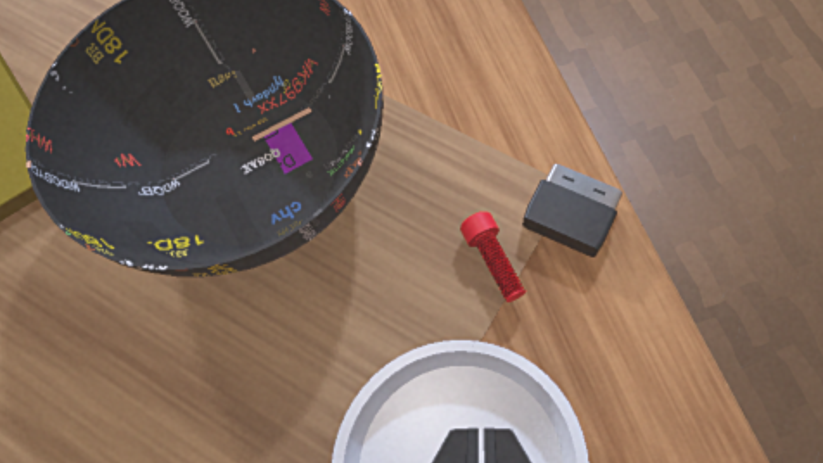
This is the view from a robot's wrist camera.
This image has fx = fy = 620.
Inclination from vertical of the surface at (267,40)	36°
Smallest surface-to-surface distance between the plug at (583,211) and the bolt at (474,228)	1.1 cm
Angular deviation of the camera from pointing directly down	24°
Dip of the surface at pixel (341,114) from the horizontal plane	45°
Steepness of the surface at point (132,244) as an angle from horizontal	58°
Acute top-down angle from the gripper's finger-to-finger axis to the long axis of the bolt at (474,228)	64°
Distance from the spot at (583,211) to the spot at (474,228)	4.8 cm
